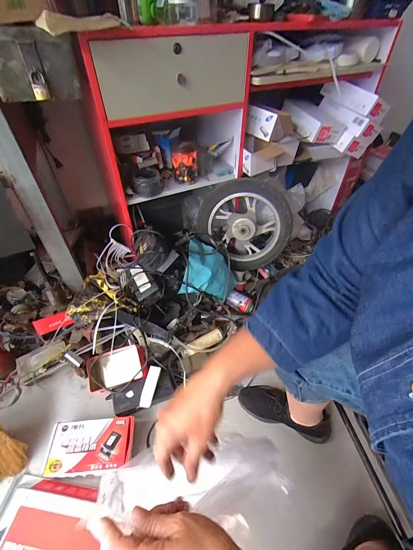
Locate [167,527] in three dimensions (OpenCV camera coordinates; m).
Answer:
(-0.037, 0.240, 0.252)

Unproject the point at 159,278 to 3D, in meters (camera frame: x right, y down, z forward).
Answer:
(-0.152, 0.012, 0.864)

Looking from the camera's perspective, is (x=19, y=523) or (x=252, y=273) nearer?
(x=19, y=523)

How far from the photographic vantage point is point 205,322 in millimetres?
889

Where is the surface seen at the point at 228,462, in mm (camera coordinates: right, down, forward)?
(31, 264, 373)

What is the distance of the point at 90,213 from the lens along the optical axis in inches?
49.73

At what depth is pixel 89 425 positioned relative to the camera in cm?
70.9

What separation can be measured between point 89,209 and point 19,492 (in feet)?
3.404

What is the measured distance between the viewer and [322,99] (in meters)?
1.123

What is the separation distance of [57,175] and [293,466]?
1.290m

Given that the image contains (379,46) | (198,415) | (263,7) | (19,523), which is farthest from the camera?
(379,46)

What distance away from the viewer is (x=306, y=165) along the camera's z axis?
4.254 ft

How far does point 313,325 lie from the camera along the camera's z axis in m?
0.334

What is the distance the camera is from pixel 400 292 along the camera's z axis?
216mm

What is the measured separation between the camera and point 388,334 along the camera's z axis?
0.232m

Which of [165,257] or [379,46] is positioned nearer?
[165,257]

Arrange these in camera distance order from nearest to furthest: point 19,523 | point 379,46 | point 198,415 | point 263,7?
1. point 198,415
2. point 19,523
3. point 263,7
4. point 379,46

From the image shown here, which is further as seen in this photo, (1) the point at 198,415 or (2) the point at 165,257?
(2) the point at 165,257

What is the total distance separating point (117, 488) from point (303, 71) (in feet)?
3.629

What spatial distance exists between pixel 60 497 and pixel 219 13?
48.64 inches

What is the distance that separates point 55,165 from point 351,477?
55.00 inches

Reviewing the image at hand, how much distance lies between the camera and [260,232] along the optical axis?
3.342 ft

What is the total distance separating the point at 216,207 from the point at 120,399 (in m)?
0.706
